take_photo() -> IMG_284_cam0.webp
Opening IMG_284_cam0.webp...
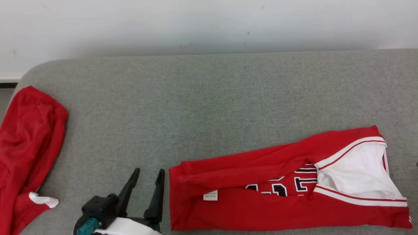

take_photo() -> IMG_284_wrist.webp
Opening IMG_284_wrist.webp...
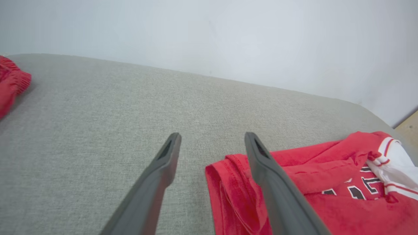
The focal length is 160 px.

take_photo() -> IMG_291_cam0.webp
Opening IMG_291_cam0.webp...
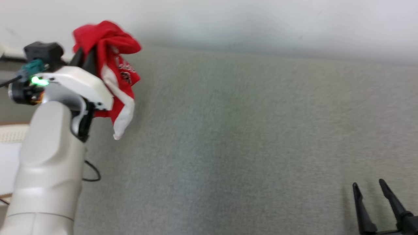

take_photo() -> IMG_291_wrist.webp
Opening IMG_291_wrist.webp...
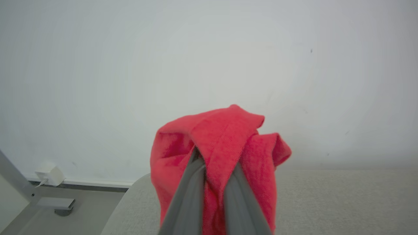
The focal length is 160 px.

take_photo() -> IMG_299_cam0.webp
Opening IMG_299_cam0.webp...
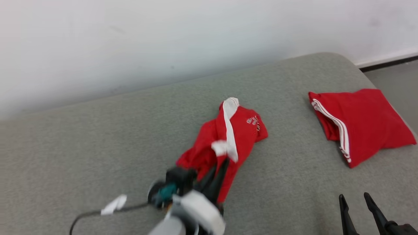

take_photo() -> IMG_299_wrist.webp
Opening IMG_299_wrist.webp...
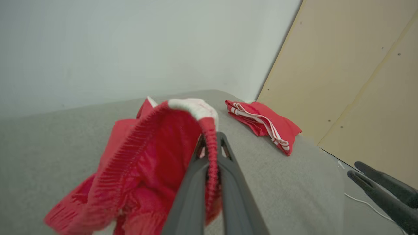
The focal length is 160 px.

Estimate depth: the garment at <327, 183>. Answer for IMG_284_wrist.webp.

roughly 7.1 in

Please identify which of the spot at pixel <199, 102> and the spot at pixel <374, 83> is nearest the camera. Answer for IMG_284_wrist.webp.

the spot at pixel <199, 102>

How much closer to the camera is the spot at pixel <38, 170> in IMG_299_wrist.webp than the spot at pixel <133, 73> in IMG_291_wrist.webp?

11.7 in

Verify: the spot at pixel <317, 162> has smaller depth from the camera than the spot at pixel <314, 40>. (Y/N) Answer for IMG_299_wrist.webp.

Y

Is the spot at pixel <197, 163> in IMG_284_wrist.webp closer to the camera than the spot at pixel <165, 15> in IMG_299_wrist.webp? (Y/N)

Y

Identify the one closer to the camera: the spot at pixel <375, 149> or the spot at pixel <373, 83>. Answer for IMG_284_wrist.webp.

the spot at pixel <375, 149>

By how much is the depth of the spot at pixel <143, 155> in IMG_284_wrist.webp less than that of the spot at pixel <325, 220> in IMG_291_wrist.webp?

3.0 in

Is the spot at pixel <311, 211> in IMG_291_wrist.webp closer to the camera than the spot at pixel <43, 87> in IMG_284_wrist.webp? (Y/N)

N

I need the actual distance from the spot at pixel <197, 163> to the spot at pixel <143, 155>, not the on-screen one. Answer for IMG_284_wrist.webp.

roughly 2.3 in

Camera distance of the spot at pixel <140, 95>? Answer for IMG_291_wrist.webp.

roughly 20.1 in

